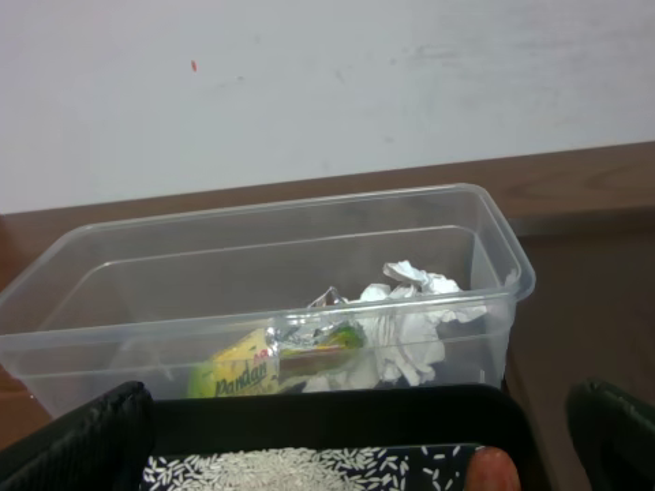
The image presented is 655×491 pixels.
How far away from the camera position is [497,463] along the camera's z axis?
21.2 cm

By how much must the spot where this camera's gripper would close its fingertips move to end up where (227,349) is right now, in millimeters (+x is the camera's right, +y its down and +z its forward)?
(-59, 22, 148)

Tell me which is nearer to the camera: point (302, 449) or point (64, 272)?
point (302, 449)

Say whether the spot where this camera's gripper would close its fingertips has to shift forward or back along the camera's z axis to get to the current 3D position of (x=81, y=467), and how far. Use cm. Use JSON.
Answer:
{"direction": "back", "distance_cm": 2.0}

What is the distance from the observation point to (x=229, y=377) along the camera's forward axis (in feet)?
0.84

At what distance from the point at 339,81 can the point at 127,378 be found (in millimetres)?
431

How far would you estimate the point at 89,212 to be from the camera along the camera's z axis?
2.121 ft

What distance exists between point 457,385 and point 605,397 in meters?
0.17

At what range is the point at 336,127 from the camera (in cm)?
58.9

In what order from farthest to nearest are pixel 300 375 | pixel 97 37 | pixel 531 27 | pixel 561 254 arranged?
pixel 97 37 → pixel 531 27 → pixel 561 254 → pixel 300 375

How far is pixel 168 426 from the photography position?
0.899 ft

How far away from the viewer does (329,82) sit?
1.840ft

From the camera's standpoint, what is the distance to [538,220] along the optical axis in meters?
0.44

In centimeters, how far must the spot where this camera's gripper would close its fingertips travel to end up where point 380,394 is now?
16.0

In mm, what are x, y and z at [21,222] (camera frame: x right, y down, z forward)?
(-429, -32, 649)

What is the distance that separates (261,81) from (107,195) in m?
0.29

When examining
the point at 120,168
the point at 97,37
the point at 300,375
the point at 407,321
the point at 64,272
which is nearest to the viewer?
the point at 407,321

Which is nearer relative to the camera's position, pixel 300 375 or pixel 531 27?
pixel 300 375

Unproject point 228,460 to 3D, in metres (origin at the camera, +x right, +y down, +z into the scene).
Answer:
(-0.059, 0.128, 0.268)

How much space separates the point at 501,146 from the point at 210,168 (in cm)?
40.1

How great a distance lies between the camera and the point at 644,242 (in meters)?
0.39

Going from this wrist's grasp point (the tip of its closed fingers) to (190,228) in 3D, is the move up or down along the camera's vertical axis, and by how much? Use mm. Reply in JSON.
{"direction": "up", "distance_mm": 47}

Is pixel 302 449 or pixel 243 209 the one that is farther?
pixel 243 209

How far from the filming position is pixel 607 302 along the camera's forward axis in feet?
1.08

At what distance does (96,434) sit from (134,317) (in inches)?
13.35

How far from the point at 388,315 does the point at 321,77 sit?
0.41 m

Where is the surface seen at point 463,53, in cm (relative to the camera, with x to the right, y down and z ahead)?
(16.6, -23.5, 53.1)
